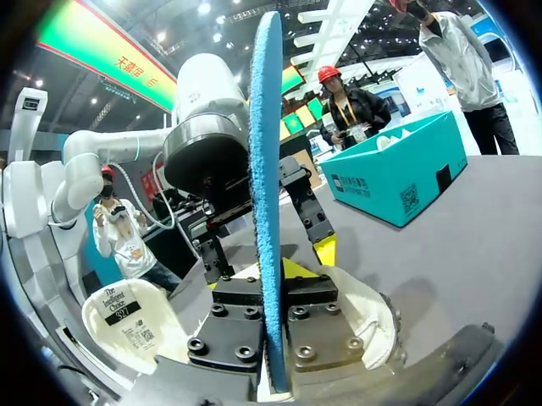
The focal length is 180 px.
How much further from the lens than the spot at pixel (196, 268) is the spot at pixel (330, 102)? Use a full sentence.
Along the optical axis, the spot at pixel (330, 102) is offset behind the spot at pixel (196, 268) by 0.75 m.
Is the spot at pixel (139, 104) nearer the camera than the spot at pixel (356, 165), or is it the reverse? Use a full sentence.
Measured from the camera, the closer of the spot at pixel (139, 104) and the spot at pixel (356, 165) is the spot at pixel (356, 165).
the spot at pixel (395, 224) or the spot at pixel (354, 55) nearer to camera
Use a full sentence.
The spot at pixel (395, 224) and the spot at pixel (354, 55) differ in depth, and the closer of them is the spot at pixel (395, 224).
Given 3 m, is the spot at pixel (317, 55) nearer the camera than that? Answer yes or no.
No.
